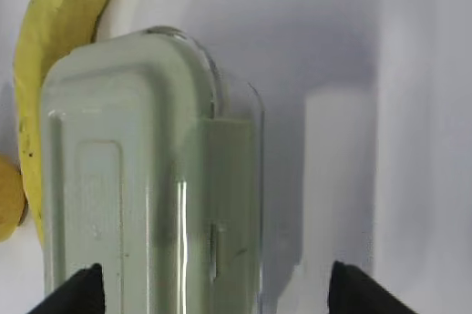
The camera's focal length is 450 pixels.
1. Is it a move to the right to line the TCP up with the banana at pixel (56, 26)?
No
2. How much more must the gripper move forward for its fingers to be level with the banana at pixel (56, 26)?
~6.5 inches
3. Identify whether the end effector should move up or down in the wrist image to point at the banana at pixel (56, 26).
Up
